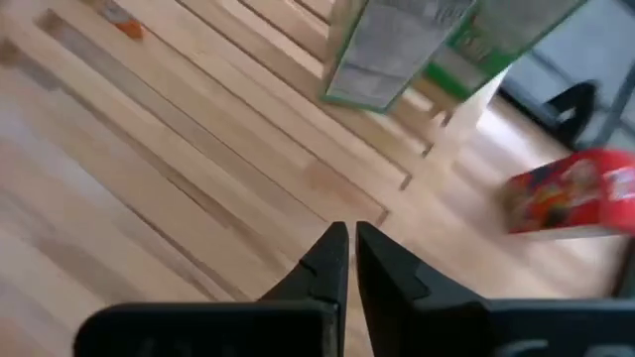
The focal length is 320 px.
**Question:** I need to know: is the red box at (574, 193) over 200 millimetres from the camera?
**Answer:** Yes

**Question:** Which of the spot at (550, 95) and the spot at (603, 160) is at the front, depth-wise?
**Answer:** The spot at (603, 160).

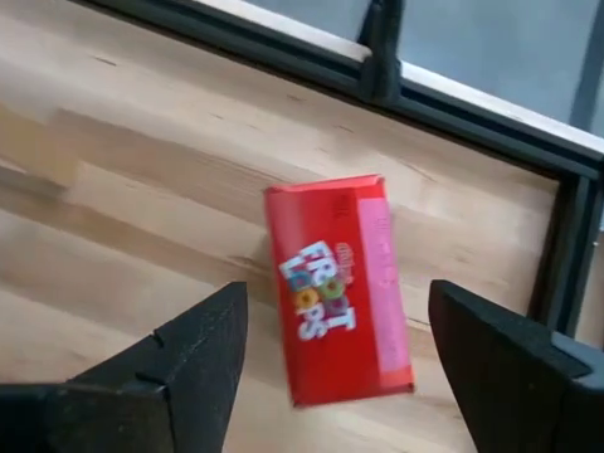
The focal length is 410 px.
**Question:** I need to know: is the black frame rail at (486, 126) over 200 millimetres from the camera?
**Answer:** Yes

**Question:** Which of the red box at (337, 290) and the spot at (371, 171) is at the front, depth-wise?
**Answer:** The red box at (337, 290).

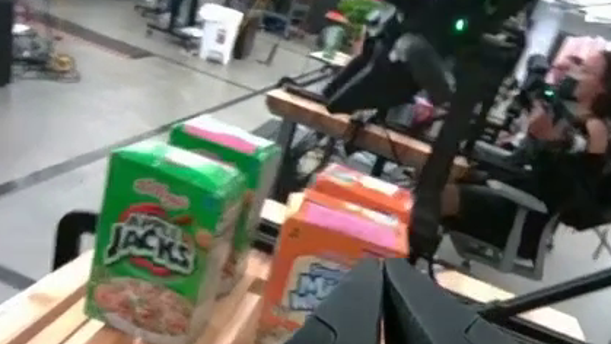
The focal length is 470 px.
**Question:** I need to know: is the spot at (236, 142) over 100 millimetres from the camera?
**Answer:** Yes

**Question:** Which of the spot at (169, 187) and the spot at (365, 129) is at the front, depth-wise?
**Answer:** The spot at (169, 187).

